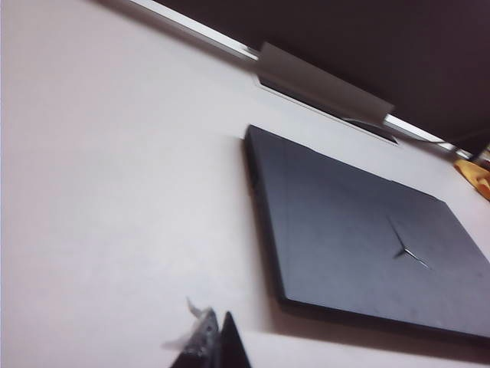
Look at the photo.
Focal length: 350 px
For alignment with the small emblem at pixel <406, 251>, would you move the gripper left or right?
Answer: right
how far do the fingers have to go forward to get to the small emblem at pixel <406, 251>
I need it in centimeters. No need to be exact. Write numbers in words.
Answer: twenty-five centimetres
